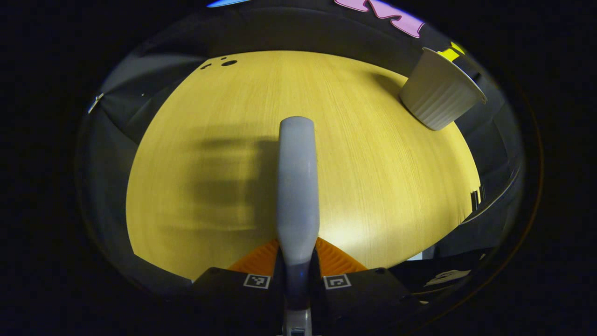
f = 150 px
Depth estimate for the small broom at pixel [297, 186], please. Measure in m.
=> 0.107 metres.
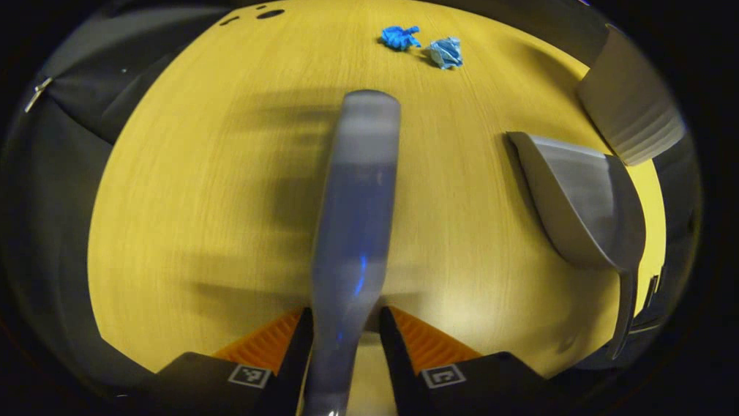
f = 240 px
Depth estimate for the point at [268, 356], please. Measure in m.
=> 0.077 metres.
